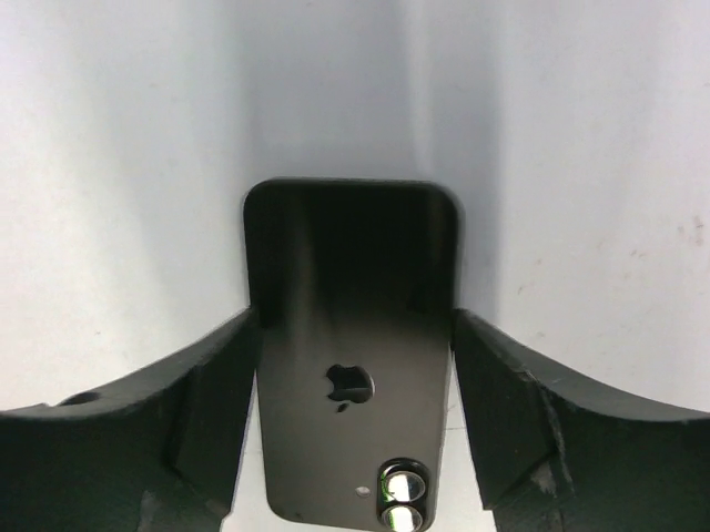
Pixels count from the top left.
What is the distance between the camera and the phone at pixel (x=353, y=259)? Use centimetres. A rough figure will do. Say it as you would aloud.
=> fourteen centimetres
